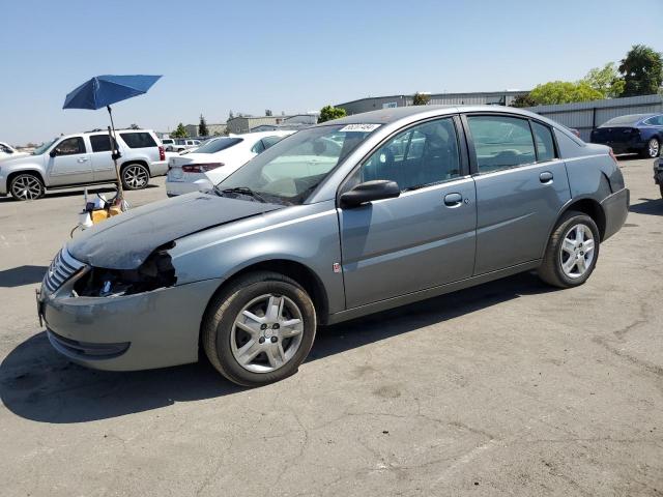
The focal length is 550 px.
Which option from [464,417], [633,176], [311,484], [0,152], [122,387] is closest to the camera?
[311,484]

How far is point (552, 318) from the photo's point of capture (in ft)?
14.4

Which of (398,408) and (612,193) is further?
(612,193)

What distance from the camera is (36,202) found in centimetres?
1477

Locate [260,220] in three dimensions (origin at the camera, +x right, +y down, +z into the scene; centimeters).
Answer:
(-44, -18, 346)

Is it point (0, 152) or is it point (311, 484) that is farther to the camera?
point (0, 152)

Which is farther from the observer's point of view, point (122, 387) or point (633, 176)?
point (633, 176)

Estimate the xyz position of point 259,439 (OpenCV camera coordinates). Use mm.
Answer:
(-379, 1005, 2906)

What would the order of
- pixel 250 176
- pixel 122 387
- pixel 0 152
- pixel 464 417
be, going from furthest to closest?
pixel 0 152 > pixel 250 176 > pixel 122 387 > pixel 464 417

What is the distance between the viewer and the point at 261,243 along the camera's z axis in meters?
3.35

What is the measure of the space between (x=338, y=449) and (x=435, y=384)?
0.89 m

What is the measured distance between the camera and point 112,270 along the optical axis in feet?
10.9

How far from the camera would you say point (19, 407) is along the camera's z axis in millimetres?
3383

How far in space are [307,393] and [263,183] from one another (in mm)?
1667

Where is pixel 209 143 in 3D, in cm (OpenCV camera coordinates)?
(-243, -210, 1102)

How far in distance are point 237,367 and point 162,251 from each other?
830mm

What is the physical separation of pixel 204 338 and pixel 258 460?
87 centimetres

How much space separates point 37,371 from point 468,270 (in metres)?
3.22

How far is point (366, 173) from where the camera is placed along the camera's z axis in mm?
3818

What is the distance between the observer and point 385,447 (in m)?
2.77

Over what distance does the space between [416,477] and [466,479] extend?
0.22 m

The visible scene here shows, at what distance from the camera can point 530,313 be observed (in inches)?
179

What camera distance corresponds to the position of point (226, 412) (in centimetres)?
320
